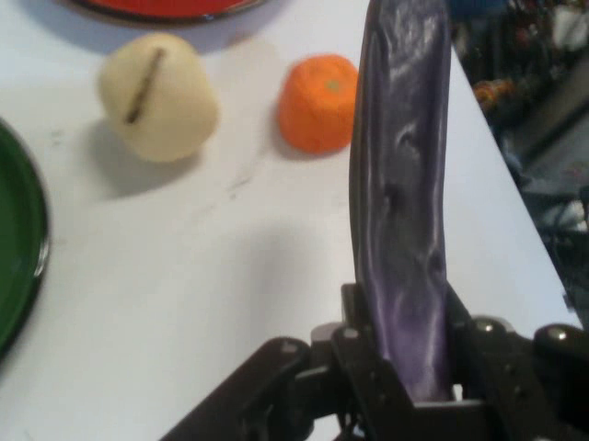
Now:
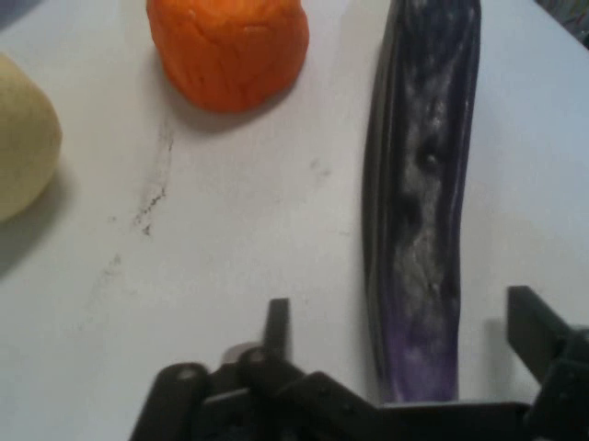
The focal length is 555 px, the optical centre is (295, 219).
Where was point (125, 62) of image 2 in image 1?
[257, 102]
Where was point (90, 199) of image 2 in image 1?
[210, 168]
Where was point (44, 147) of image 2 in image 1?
[208, 134]
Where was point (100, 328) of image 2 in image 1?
[191, 236]
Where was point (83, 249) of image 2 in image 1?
[197, 193]
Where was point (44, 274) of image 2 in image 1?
[173, 197]
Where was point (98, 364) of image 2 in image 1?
[184, 254]
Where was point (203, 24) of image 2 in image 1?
[309, 104]
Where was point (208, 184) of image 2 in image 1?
[275, 185]
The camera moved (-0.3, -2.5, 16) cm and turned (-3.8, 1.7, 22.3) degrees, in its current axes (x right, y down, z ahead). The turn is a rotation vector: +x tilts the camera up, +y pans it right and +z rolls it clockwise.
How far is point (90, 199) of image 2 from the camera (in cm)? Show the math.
In image 1: (210, 168)
Lens distortion: small
Without the rotation = (210, 168) rotated by (3.8, -1.7, -22.3) degrees = (173, 171)
Shift in x = 173 - 90 = 83 px
Pixels from centre = 173 - 295 = -122 px
Depth = (focal length * move right - pixels from centre * move ahead) / shift = (555 * (-0.3) - (-122) * 16) / 83 = (-166.5 - (-1952)) / 83 = 1785.5 / 83 = 21.5 cm
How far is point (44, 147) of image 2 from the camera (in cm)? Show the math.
In image 1: (208, 134)
Lens distortion: small
Without the rotation = (208, 134) rotated by (3.8, -1.7, -22.3) degrees = (157, 140)
Shift in x = 157 - 44 = 113 px
Pixels from centre = 157 - 295 = -138 px
Depth = (focal length * move right - pixels from centre * move ahead) / shift = (555 * (-0.3) - (-138) * 16) / 113 = (-166.5 - (-2208)) / 113 = 2041.5 / 113 = 18.1 cm
